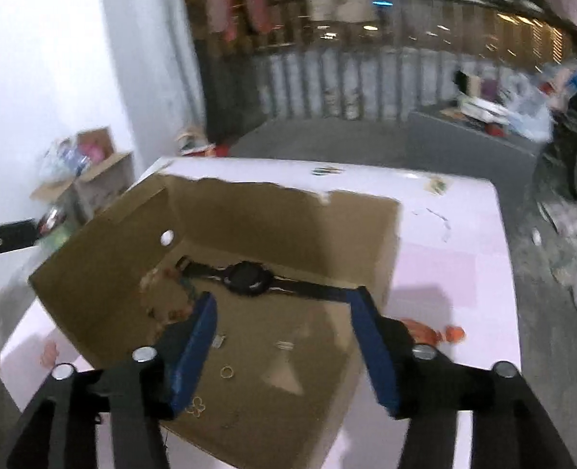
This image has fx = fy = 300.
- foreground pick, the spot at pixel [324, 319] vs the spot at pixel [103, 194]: the spot at pixel [324, 319]
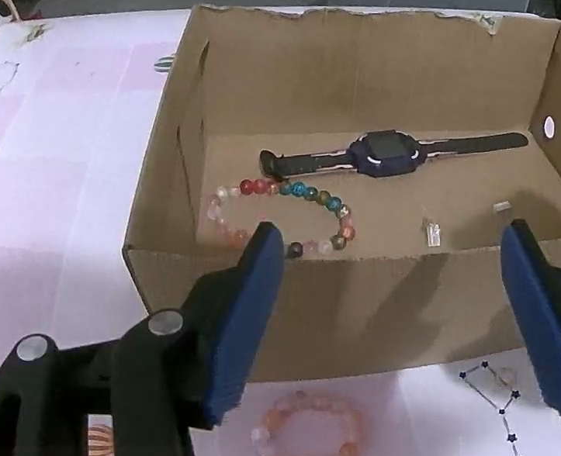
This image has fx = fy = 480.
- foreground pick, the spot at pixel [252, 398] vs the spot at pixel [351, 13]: the spot at pixel [252, 398]
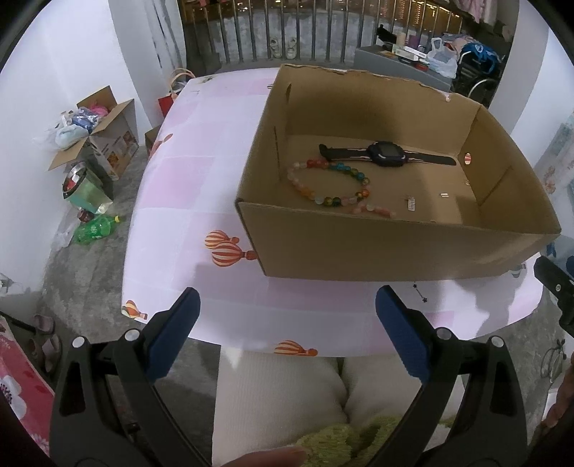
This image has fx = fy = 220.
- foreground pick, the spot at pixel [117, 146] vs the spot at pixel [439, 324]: the spot at pixel [439, 324]
